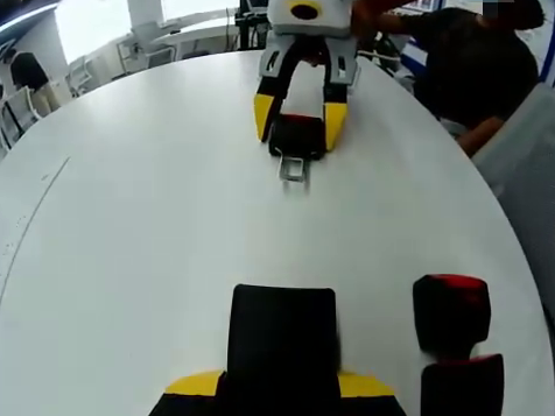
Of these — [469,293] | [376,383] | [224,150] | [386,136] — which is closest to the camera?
[376,383]

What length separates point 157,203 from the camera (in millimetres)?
191

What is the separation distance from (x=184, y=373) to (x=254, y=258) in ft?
0.276

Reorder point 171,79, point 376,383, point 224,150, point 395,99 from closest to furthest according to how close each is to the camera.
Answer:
point 376,383 → point 224,150 → point 395,99 → point 171,79

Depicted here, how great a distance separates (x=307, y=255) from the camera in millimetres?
157

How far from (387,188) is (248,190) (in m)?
0.119

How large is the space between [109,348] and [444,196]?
0.302m

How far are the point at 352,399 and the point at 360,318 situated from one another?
0.067 m

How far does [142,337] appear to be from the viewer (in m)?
0.118

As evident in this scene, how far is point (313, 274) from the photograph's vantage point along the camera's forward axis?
0.148 meters

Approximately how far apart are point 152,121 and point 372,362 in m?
0.360

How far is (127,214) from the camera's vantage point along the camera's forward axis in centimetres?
18.4

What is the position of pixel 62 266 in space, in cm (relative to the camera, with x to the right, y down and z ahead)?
(-18.8, 3.9, 15.0)

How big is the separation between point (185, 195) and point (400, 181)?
0.190m

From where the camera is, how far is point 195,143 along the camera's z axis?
0.809 ft

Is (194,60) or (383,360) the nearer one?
(383,360)

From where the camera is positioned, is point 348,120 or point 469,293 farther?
point 348,120

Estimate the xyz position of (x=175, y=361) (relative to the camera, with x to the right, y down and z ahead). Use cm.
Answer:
(-5.9, 8.4, 11.0)

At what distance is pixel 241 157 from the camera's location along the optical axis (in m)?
0.226

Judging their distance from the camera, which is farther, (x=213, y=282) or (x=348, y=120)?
(x=348, y=120)

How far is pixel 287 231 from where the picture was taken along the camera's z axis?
0.170 m

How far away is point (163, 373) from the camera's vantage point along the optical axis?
0.344 ft

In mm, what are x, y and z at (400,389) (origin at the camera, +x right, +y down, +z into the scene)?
(72, 98, 98)
